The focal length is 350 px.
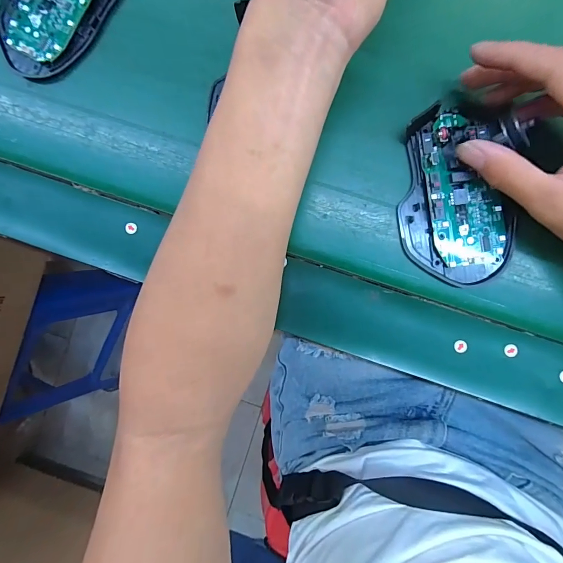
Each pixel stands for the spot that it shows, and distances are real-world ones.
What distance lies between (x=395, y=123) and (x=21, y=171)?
270 millimetres

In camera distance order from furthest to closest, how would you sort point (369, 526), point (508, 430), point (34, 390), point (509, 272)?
1. point (34, 390)
2. point (508, 430)
3. point (369, 526)
4. point (509, 272)

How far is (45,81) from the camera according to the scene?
0.816ft

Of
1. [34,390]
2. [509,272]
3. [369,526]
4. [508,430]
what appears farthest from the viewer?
[34,390]

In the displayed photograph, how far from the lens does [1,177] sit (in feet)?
0.832

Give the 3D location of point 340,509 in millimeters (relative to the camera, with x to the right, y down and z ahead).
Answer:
(59, 218, 352)

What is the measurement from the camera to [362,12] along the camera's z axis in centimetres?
15.5

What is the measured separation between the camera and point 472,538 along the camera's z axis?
0.304m

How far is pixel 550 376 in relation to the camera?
0.755 feet

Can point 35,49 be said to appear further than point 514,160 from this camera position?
Yes

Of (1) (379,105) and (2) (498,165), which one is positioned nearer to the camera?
(2) (498,165)

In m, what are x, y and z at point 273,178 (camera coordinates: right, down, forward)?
(-0.003, -0.053, 0.173)

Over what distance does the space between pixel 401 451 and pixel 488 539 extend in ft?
0.298

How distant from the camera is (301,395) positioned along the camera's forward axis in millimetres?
434

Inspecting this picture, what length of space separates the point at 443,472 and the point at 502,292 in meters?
0.214

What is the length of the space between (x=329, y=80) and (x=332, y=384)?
0.333 metres

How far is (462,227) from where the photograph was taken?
0.222m

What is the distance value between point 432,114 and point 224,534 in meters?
0.281

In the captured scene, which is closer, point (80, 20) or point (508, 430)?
point (80, 20)

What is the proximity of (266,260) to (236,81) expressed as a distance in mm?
90

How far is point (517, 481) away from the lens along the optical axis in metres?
0.368

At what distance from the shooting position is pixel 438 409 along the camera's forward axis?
0.393 meters

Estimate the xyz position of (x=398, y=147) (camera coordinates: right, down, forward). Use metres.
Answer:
(0.081, -0.092, 0.230)
